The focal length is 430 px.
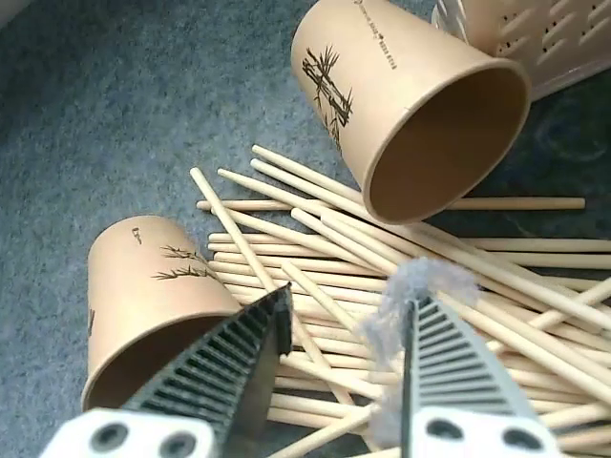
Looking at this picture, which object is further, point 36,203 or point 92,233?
point 36,203

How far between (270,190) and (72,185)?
165 mm

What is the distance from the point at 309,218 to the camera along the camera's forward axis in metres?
0.218

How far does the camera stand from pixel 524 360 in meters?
0.172

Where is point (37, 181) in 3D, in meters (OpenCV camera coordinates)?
(-0.198, -0.035, 0.320)

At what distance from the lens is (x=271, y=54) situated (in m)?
0.260

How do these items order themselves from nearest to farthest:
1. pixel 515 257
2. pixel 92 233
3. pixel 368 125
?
1. pixel 368 125
2. pixel 515 257
3. pixel 92 233

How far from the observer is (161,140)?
0.921 ft

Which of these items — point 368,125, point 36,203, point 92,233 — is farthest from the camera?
point 36,203

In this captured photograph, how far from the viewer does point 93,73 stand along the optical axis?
1.046ft

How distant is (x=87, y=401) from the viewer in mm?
156

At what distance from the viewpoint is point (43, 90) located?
13.33 inches

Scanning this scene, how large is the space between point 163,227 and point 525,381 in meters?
0.175

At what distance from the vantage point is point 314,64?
0.184 metres

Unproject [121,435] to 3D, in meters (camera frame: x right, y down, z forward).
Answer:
(-0.032, 0.036, 0.075)

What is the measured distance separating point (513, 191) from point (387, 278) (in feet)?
0.224

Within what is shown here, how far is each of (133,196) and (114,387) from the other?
0.138 m

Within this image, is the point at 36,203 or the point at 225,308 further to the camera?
the point at 36,203

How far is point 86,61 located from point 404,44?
270 mm

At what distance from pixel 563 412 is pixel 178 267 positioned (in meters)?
0.158

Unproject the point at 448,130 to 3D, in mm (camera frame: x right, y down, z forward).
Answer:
(65, -45, 198)

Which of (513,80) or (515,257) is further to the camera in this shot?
(515,257)

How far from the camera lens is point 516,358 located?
174 millimetres
